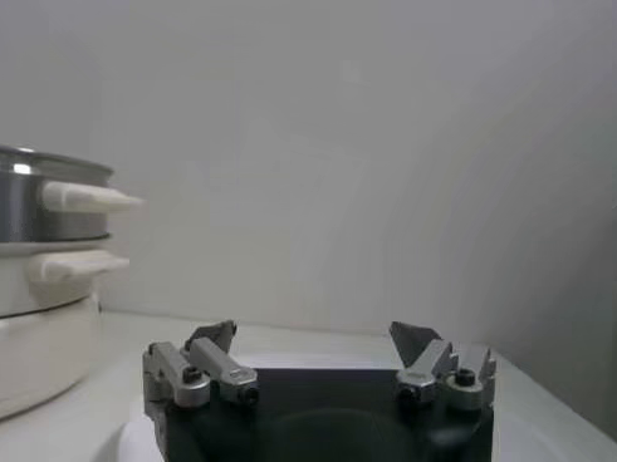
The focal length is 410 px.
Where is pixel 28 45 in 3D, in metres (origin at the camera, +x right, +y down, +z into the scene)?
(-0.474, -0.313, 0.675)

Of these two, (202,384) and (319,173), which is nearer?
(202,384)

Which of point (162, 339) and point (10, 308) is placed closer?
point (10, 308)

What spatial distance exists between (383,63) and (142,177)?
0.44 meters

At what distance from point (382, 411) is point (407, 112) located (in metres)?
0.61

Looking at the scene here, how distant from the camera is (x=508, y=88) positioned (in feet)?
2.22

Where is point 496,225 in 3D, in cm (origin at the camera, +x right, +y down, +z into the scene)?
(31.3, -0.9, 69.4)

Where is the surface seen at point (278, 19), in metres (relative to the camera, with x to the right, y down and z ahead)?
(-0.050, -0.345, 0.668)

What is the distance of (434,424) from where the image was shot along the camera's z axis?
0.14m

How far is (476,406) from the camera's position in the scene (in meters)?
0.15

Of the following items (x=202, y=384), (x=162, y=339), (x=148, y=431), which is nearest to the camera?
(x=202, y=384)

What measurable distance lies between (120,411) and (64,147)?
19.88 inches

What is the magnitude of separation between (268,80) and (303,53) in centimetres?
7.2

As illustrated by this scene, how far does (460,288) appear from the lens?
2.297ft

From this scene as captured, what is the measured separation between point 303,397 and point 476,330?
2.088 feet

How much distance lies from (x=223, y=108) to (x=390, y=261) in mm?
378

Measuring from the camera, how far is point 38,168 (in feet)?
1.09

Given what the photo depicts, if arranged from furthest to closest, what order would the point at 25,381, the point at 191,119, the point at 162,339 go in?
the point at 191,119
the point at 162,339
the point at 25,381

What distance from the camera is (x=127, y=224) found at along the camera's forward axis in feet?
2.27

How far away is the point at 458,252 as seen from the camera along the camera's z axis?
0.70m

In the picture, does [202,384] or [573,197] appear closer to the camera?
[202,384]

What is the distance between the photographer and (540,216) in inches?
27.31

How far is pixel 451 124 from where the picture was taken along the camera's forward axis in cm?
68.0
